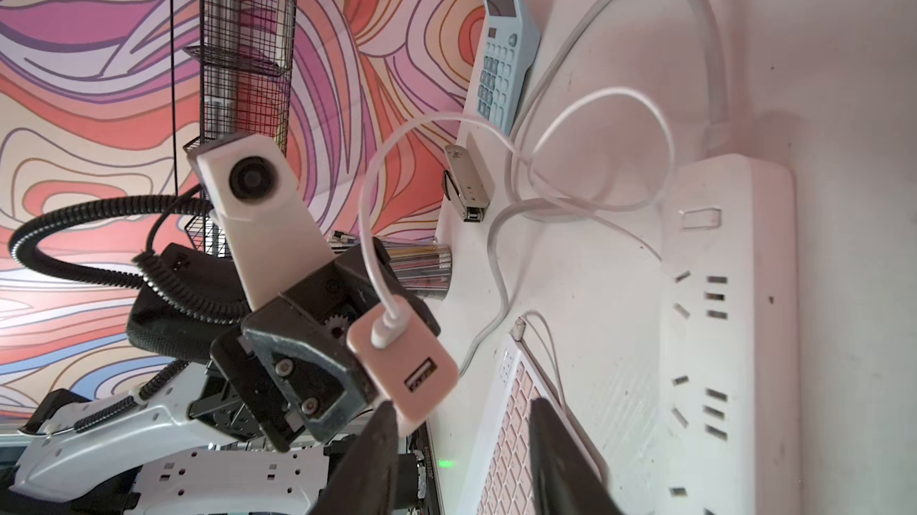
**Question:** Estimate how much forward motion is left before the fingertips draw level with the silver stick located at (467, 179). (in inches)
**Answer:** That'd be 15 inches.

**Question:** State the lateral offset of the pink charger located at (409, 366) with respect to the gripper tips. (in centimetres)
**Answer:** Something like 2 centimetres left.

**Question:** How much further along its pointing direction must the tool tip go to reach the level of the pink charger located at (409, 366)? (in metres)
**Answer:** About 0.03 metres along the axis.

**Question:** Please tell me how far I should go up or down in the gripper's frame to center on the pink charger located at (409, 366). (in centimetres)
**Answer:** Go 2 centimetres down.

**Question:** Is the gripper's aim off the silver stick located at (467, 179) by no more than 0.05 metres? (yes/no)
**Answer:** no

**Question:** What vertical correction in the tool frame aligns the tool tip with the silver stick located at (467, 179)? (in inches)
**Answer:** Move the gripper 3 inches down.

